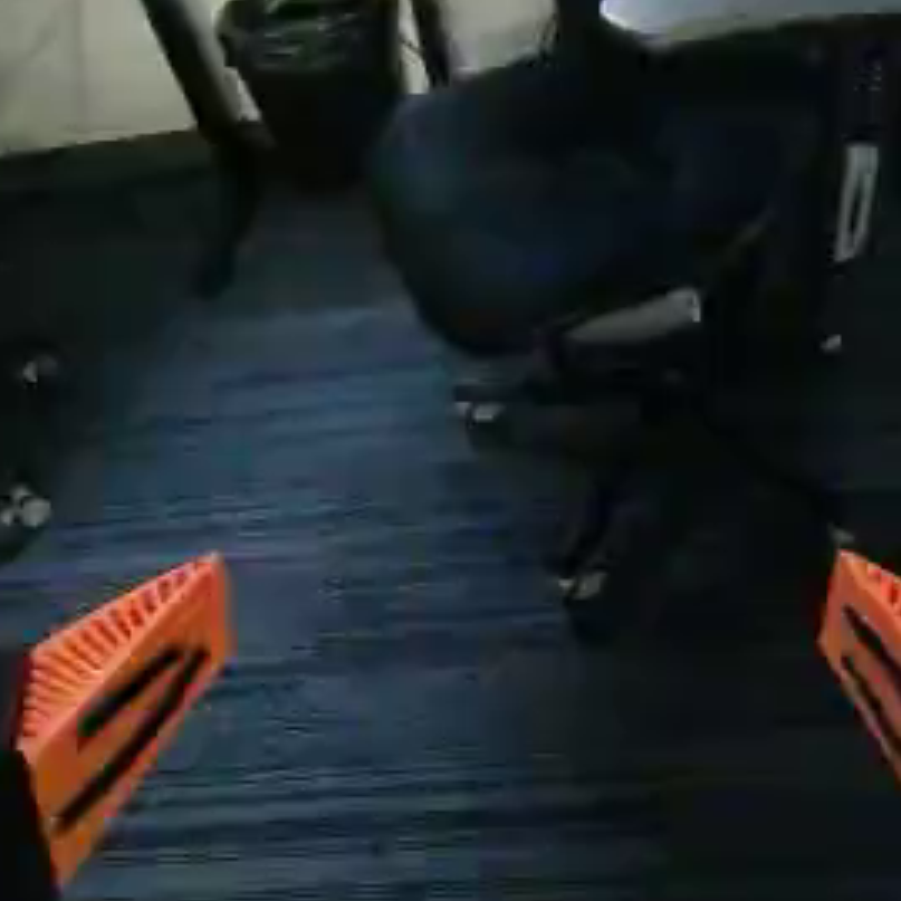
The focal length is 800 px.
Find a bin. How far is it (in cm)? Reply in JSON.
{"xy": [316, 68], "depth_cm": 169.4}
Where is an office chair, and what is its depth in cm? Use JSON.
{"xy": [664, 128], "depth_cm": 86.0}
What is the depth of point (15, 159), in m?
2.08
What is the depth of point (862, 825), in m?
0.86
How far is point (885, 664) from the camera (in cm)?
15.5
